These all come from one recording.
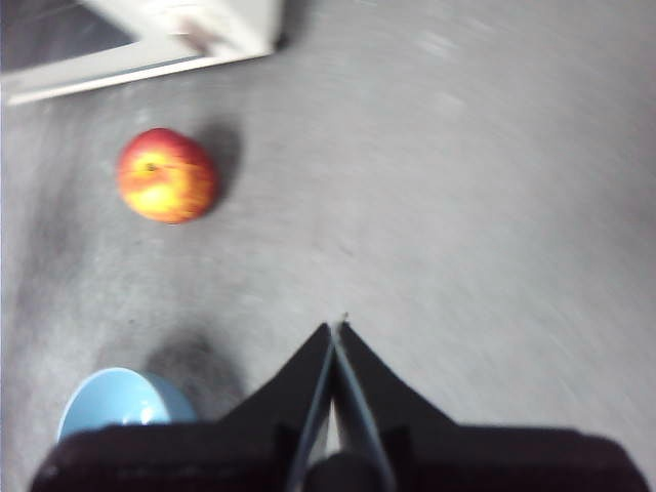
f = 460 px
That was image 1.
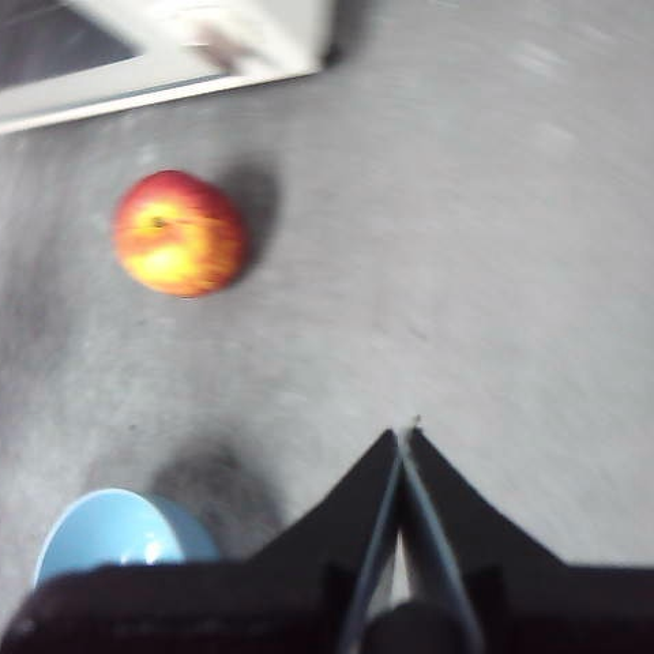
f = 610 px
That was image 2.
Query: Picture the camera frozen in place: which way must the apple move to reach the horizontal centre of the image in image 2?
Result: right
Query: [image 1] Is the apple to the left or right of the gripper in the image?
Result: left
